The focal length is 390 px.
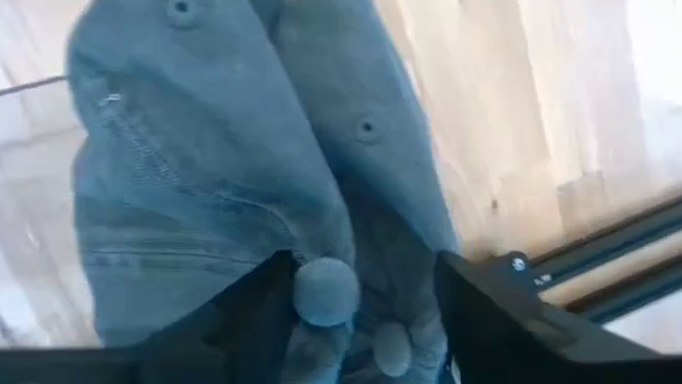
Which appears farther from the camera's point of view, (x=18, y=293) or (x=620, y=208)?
(x=620, y=208)

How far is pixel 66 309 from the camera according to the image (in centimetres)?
26.3

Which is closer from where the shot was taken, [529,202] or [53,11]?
[53,11]

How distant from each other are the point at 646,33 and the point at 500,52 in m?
0.134

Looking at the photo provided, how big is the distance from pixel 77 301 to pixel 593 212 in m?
0.413

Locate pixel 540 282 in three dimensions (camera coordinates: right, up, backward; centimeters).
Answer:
(16.1, -7.3, -31.6)

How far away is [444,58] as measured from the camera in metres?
0.295

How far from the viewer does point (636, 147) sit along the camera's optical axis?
34.1cm

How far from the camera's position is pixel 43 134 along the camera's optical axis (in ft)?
0.811

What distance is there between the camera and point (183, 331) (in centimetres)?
6.2

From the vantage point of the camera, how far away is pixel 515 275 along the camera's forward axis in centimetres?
30.3

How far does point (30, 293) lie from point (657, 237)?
493 millimetres

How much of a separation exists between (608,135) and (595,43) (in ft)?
0.248

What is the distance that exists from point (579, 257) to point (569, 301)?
0.128 ft

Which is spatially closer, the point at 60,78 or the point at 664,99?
the point at 60,78

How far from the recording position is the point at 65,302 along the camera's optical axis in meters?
0.262

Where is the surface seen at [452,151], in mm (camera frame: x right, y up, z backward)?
(86, 32, -306)

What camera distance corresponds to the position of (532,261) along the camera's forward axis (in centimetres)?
32.9

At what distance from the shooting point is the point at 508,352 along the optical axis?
2.69 inches

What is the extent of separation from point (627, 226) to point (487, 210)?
13.3 cm

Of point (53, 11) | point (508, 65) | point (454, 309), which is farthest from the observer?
point (508, 65)

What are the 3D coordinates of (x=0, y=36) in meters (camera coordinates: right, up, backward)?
(-0.208, 0.095, -0.236)

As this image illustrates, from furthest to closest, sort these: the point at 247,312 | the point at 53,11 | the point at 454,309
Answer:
the point at 53,11, the point at 454,309, the point at 247,312
